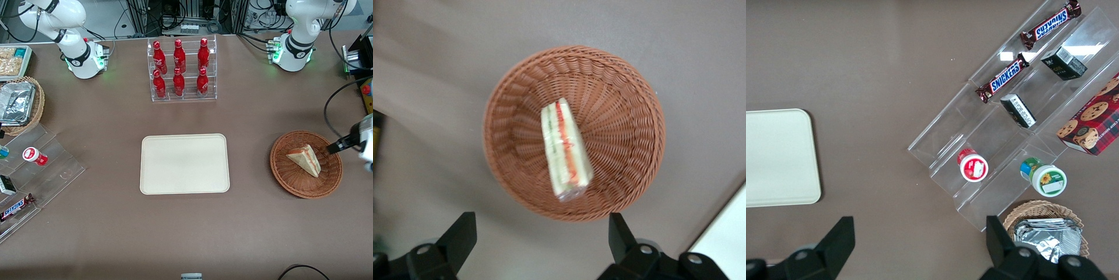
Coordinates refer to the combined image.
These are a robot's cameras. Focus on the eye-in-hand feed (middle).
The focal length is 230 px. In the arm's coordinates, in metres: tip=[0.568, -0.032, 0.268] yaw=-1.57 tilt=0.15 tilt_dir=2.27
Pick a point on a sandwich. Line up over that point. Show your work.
Sandwich: pixel (565, 150)
Spot straight below the gripper: (565, 149)
Error right in the picture ≈ 0.000 m
Error up in the picture ≈ -0.003 m
Picture right, in the arm's axes = (cos(yaw), sin(yaw)) = (cos(-1.57), sin(-1.57)) = (0.001, -1.000)
Picture up, in the arm's axes = (-sin(yaw), cos(yaw)) = (1.000, 0.001)
Move = error right × picture right + error up × picture up = 0.000 × (0.001, -1.000) + (-0.003) × (1.000, 0.001) = (-0.003, 0.000) m
New position = tip + move = (0.568, -0.032) + (-0.003, 0.000) = (0.565, -0.032) m
Length of the move = √((-0.003)² + 0.000²) = 0.003 m
Lined up to begin with (within 0.02 m)? 0.003 < 0.02, so yes
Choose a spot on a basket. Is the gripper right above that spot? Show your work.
Basket: pixel (623, 117)
Spot straight below the gripper: (565, 149)
Error right in the picture ≈ 0.092 m
Error up in the picture ≈ 0.034 m
Picture right, in the arm's axes = (cos(yaw), sin(yaw)) = (cos(-1.57), sin(-1.57)) = (0.001, -1.000)
Picture up, in the arm's axes = (-sin(yaw), cos(yaw)) = (1.000, 0.001)
Move = error right × picture right + error up × picture up = 0.092 × (0.001, -1.000) + 0.034 × (1.000, 0.001) = (0.034, -0.092) m
New position = tip + move = (0.568, -0.032) + (0.034, -0.092) = (0.602, -0.124) m
Length of the move = √(0.034² + (-0.092)²) = 0.098 m
Lined up (within 0.02 m)? 0.098 ≥ 0.02, so no
